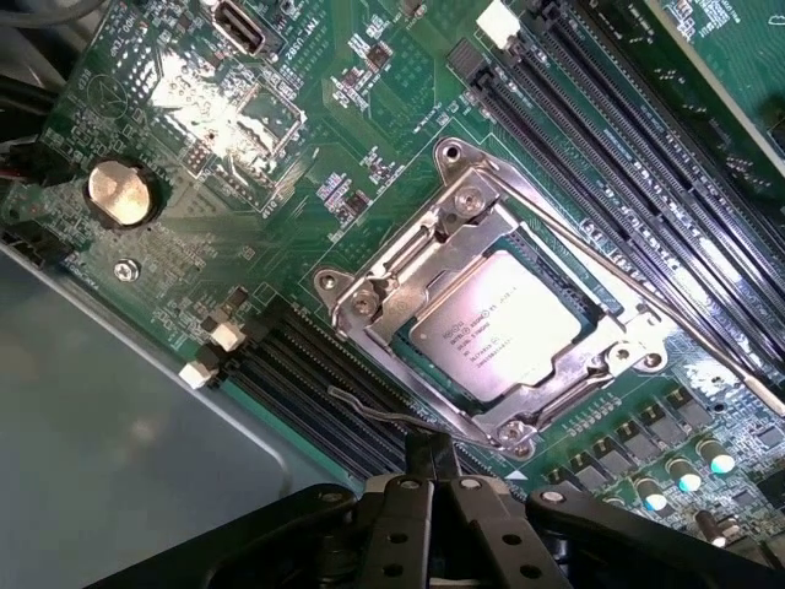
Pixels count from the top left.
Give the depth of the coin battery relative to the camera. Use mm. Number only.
149
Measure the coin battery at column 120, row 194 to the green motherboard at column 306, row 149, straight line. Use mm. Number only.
61
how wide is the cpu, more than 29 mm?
Yes.
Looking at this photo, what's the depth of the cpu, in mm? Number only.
152
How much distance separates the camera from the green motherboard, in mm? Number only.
144
